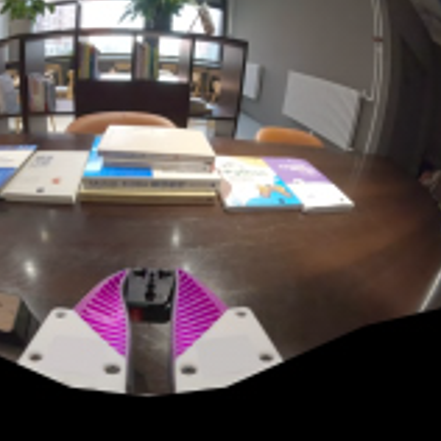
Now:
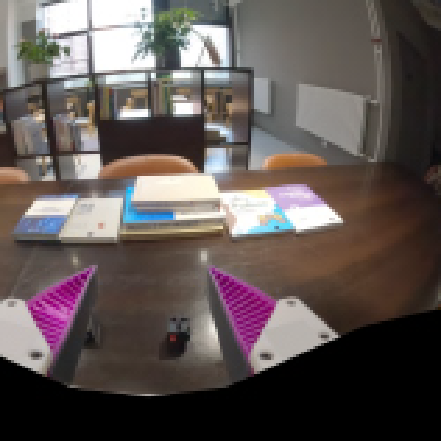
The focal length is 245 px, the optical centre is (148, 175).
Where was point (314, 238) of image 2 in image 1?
[323, 219]
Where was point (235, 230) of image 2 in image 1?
[230, 199]
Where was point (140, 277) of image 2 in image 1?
[100, 252]
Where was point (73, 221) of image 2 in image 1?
[24, 175]
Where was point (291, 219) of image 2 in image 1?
[297, 193]
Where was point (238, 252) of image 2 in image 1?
[235, 228]
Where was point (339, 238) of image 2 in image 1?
[351, 223]
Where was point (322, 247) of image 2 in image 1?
[334, 230]
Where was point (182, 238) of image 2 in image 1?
[161, 204]
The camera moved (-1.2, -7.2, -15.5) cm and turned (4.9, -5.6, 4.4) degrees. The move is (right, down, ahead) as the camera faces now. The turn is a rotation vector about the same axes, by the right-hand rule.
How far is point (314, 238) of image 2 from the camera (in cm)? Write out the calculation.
In image 1: (323, 219)
Lens distortion: too large to triangulate
Depth ≈ 54.6 cm
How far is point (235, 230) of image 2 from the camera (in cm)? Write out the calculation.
In image 1: (230, 199)
Lens distortion: too large to triangulate
Depth ≈ 61.6 cm
